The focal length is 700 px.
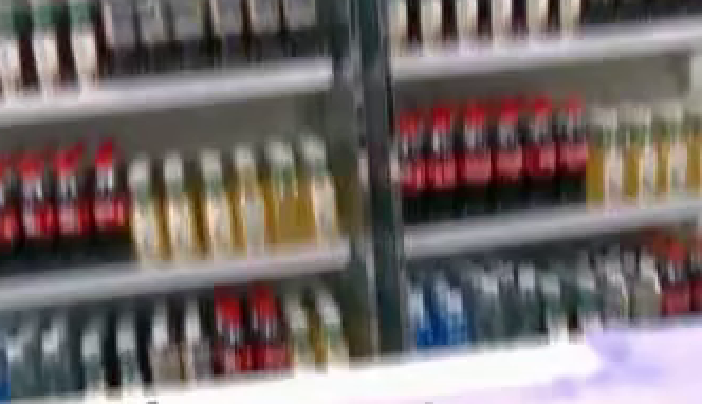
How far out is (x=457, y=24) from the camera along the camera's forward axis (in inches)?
49.44

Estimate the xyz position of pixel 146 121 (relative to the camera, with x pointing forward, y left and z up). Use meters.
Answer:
(1.333, 0.403, 0.157)

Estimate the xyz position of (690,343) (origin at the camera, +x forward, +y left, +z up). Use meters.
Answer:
(0.542, -0.246, -0.105)

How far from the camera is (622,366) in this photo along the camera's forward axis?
1.676 feet

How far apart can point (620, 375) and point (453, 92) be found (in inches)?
38.96

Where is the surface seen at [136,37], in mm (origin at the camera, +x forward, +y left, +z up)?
(1168, 370, 282)

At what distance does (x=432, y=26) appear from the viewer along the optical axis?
124.4 centimetres

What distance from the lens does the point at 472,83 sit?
1442 millimetres

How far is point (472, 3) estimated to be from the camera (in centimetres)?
124.7

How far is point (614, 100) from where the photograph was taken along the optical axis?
1529 millimetres

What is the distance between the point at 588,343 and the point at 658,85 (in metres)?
1.162

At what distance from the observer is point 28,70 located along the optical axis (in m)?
1.134

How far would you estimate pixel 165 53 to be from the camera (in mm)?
1192

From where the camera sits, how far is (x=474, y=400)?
0.473m
